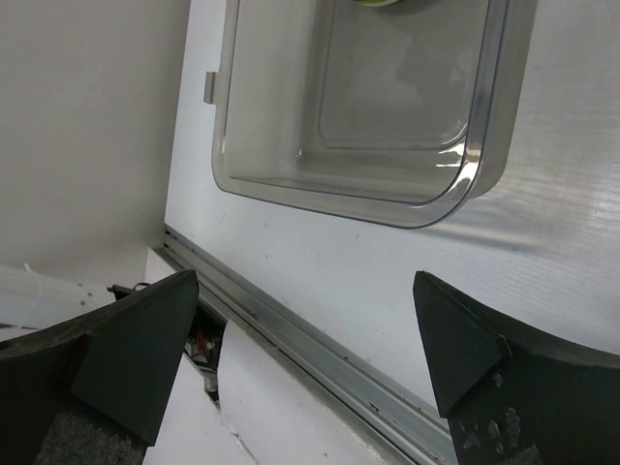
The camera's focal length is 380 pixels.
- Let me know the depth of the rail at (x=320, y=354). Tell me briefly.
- The depth of the rail at (x=320, y=354) is 40.3 cm.
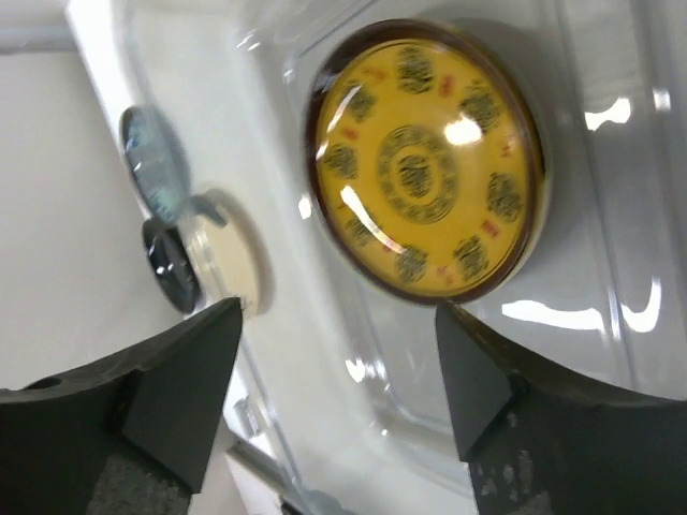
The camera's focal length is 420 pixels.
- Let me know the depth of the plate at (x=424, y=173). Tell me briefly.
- The depth of the plate at (x=424, y=173) is 22.8 cm.
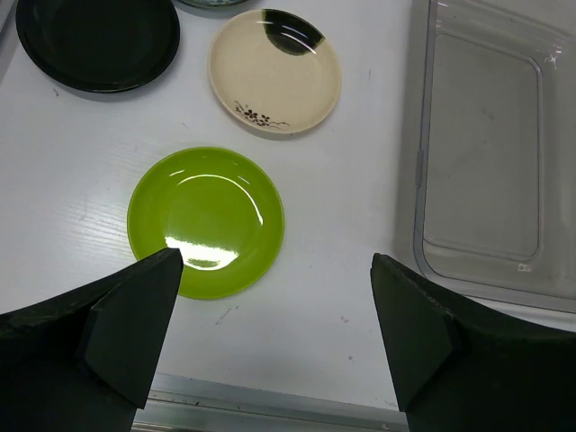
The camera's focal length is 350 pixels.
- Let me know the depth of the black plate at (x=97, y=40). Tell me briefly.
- The depth of the black plate at (x=97, y=40) is 35.9 cm.
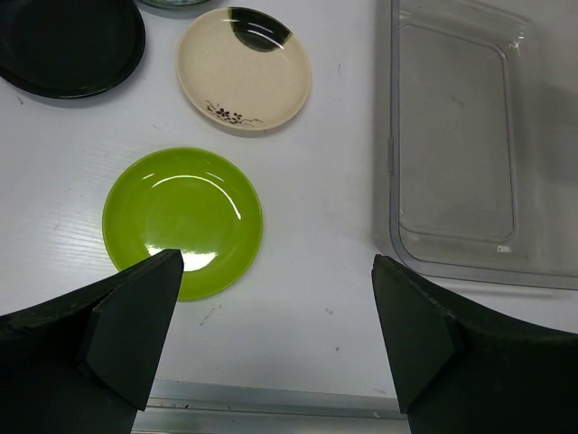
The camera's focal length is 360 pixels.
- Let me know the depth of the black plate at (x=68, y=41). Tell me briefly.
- The depth of the black plate at (x=68, y=41) is 35.6 cm.
